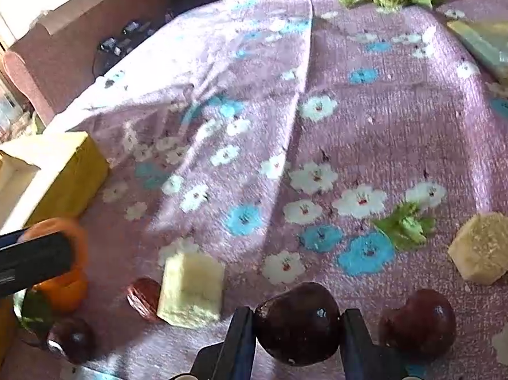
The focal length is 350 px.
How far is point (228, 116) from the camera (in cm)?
25.9
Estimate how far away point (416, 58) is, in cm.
24.9
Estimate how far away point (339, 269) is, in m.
0.157
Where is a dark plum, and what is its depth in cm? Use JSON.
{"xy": [298, 331], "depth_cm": 10.5}
